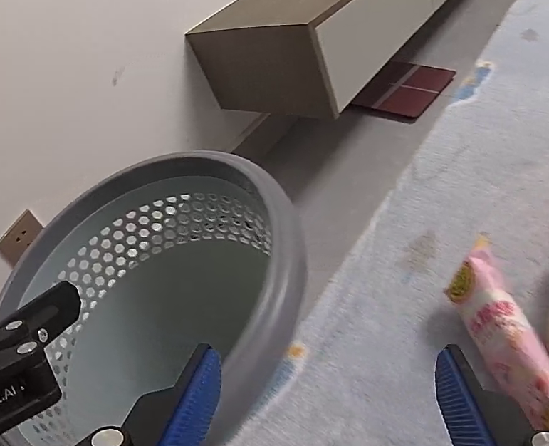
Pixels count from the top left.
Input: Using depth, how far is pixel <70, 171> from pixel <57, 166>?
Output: 1.2 inches
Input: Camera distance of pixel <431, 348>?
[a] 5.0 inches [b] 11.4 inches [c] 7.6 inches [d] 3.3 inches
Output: [c]
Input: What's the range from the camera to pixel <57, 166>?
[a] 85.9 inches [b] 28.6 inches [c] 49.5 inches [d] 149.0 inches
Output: [b]
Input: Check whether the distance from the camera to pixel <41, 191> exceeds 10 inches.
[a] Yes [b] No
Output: [a]
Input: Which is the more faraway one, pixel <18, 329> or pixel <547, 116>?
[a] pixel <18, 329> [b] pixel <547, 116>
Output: [b]
